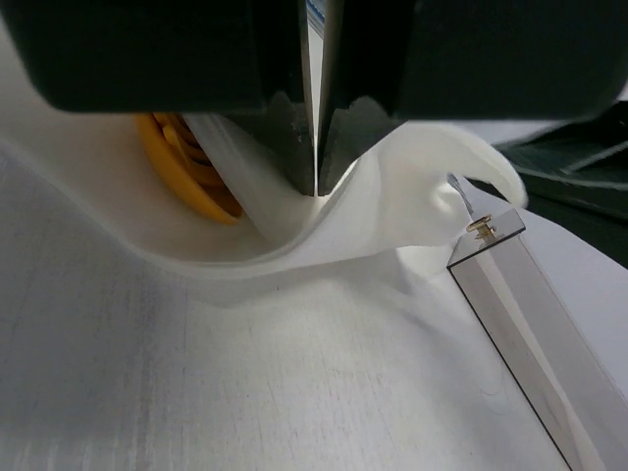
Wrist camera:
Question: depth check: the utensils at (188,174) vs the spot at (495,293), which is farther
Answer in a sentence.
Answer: Between the spot at (495,293) and the utensils at (188,174), the one that lies farther from the camera is the spot at (495,293).

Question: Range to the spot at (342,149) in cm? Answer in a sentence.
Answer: The range from the camera to the spot at (342,149) is 9.6 centimetres.

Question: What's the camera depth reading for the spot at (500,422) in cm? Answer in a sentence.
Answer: The spot at (500,422) sits 24.5 centimetres from the camera.

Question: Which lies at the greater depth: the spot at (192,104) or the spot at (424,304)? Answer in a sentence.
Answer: Depth comparison of the spot at (192,104) and the spot at (424,304): the farther is the spot at (424,304).

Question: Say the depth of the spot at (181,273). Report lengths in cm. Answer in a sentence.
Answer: From the viewpoint of this photo, the spot at (181,273) is 9.7 centimetres away.

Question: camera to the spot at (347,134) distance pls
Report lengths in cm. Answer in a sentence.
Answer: The camera's distance to the spot at (347,134) comes out to 8.6 centimetres.

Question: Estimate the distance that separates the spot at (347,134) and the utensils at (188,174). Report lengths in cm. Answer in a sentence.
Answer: The vector from the spot at (347,134) to the utensils at (188,174) has a length of 5.1 centimetres.

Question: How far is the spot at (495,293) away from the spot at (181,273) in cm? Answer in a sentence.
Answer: The Euclidean distance from the spot at (495,293) to the spot at (181,273) measures 30.7 centimetres.

